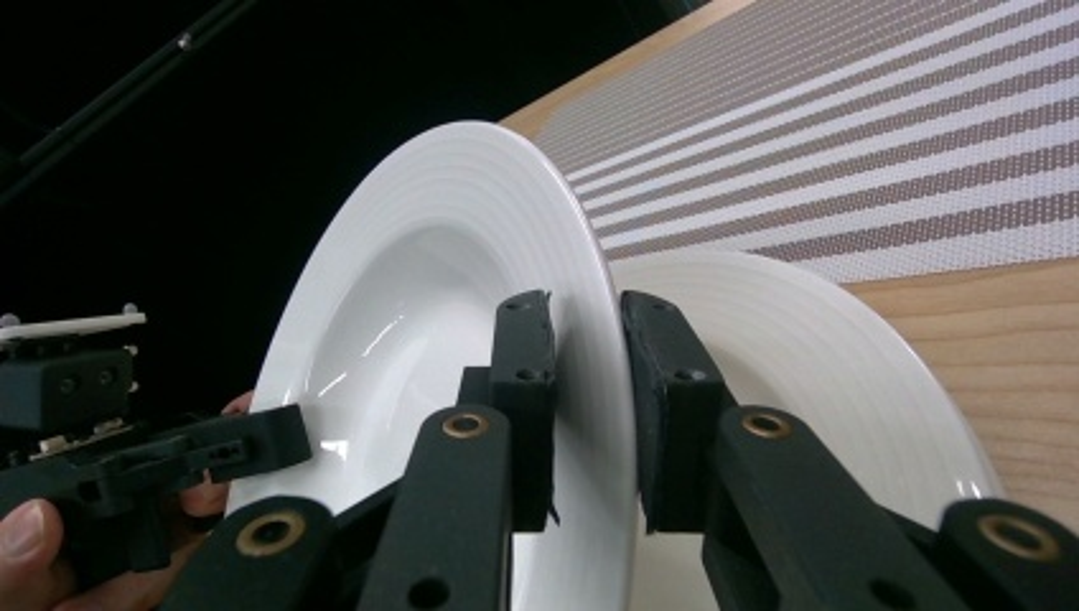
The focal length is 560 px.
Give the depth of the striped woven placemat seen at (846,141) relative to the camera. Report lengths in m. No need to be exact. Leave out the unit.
0.25

